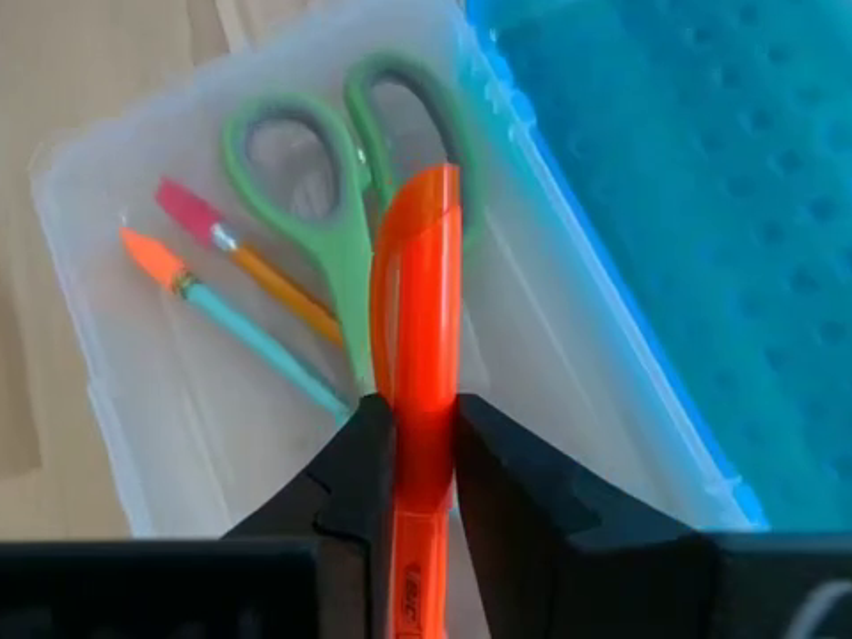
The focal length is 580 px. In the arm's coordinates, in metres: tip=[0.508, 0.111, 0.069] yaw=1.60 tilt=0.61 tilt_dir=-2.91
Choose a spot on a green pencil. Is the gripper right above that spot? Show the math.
Green pencil: pixel (240, 329)
Going straight down, the gripper lands at: (426, 420)
Gap right in the picture ≈ -0.061 m
Gap up in the picture ≈ 0.035 m
Picture right, in the arm's axes = (cos(yaw), sin(yaw)) = (cos(1.60), sin(1.60)) = (-0.029, 1.000)
Picture up, in the arm's axes = (-sin(yaw), cos(yaw)) = (-1.000, -0.029)
Move = gap right × picture right + gap up × picture up = -0.061 × (-0.029, 1.000) + 0.035 × (-1.000, -0.029) = (-0.033, -0.062) m
New position = tip + move = (0.508, 0.111) + (-0.033, -0.062) = (0.475, 0.049) m
Length of the move = √((-0.033)² + (-0.062)²) = 0.070 m
Lined up (within 0.02 m)? 0.070 ≥ 0.02, so no
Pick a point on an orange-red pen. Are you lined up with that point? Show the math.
Orange-red pen: pixel (421, 268)
Going straight down, the gripper lands at: (426, 420)
Gap right in the picture ≈ 0.001 m
Gap up in the picture ≈ 0.023 m
Picture right, in the arm's axes = (cos(yaw), sin(yaw)) = (cos(1.60), sin(1.60)) = (-0.029, 1.000)
Picture up, in the arm's axes = (-sin(yaw), cos(yaw)) = (-1.000, -0.029)
Move = gap right × picture right + gap up × picture up = 0.001 × (-0.029, 1.000) + 0.023 × (-1.000, -0.029) = (-0.023, 0.000) m
New position = tip + move = (0.508, 0.111) + (-0.023, 0.000) = (0.485, 0.111) m
Length of the move = √((-0.023)² + 0.000²) = 0.023 m
Lined up (within 0.02 m)? 0.023 ≥ 0.02, so no
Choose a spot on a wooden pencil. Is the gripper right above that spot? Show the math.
Wooden pencil: pixel (284, 293)
Going straight down, the gripper lands at: (426, 420)
Gap right in the picture ≈ -0.046 m
Gap up in the picture ≈ 0.044 m
Picture right, in the arm's axes = (cos(yaw), sin(yaw)) = (cos(1.60), sin(1.60)) = (-0.029, 1.000)
Picture up, in the arm's axes = (-sin(yaw), cos(yaw)) = (-1.000, -0.029)
Move = gap right × picture right + gap up × picture up = -0.046 × (-0.029, 1.000) + 0.044 × (-1.000, -0.029) = (-0.043, -0.047) m
New position = tip + move = (0.508, 0.111) + (-0.043, -0.047) = (0.465, 0.064) m
Length of the move = √((-0.043)² + (-0.047)²) = 0.064 m
Lined up (within 0.02 m)? 0.064 ≥ 0.02, so no
